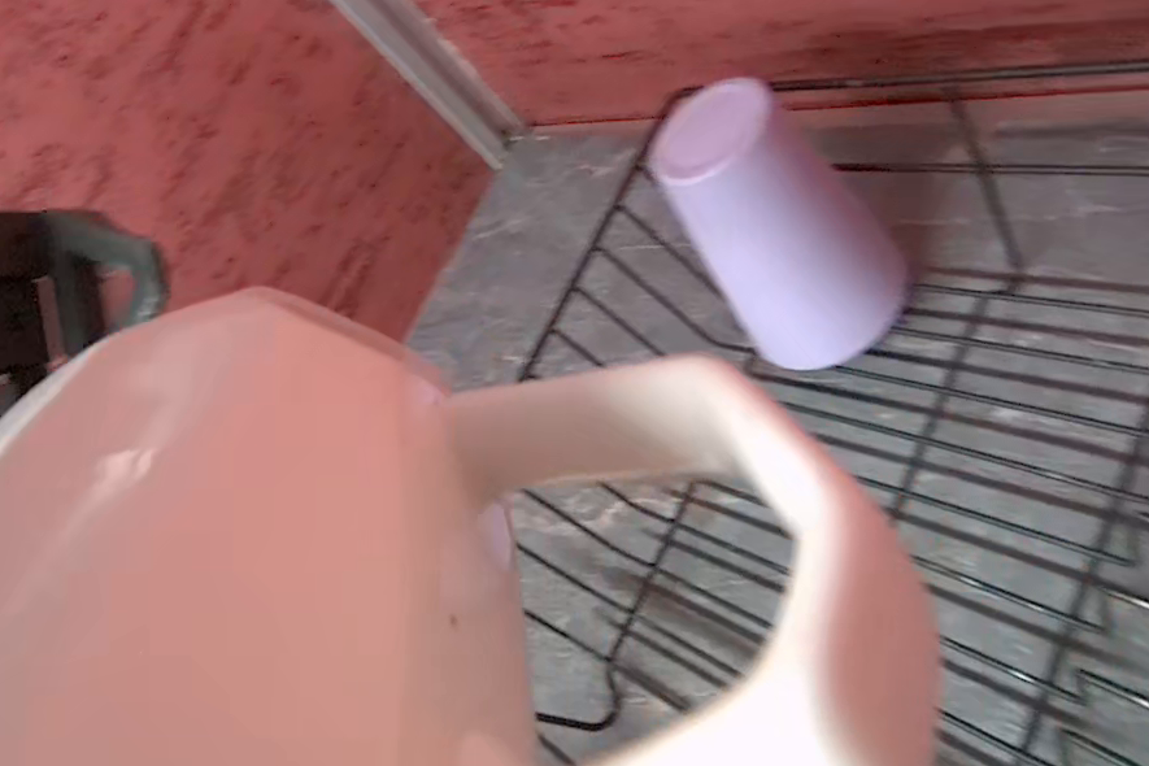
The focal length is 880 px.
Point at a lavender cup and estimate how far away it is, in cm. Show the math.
Location: (780, 220)
Endpoints: (692, 91), (863, 353)
Span in pixels = sqrt((863 - 692)**2 + (353 - 91)**2) = 313 px
True span ~ 14.8 cm
Depth = focal length * true span / span in pixels = 880 * 14.8 / 313 = 41.6 cm
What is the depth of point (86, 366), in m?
0.107
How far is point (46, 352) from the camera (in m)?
0.298
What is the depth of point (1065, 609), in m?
0.353
